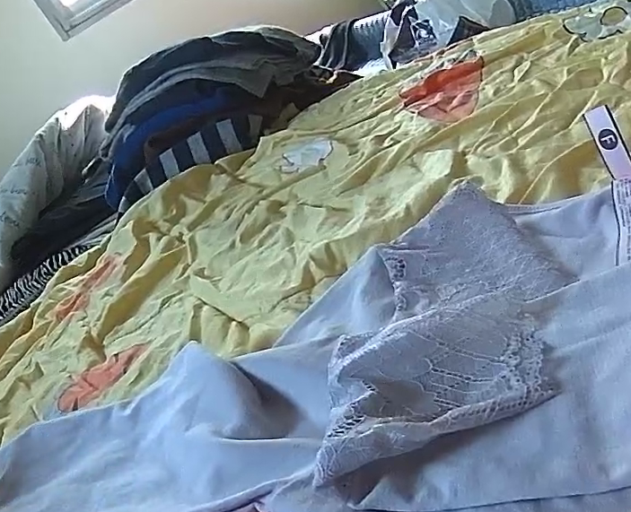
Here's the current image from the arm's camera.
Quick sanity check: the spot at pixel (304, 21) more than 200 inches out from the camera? No.
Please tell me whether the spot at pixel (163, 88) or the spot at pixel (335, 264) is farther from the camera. The spot at pixel (163, 88).
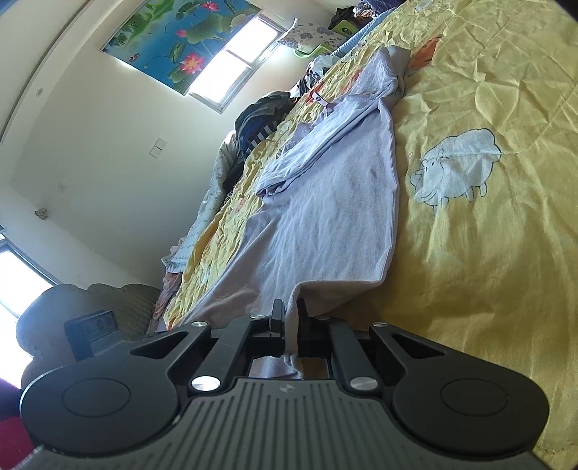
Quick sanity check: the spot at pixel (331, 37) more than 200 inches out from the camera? No.
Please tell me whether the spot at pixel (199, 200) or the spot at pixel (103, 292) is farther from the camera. The spot at pixel (199, 200).
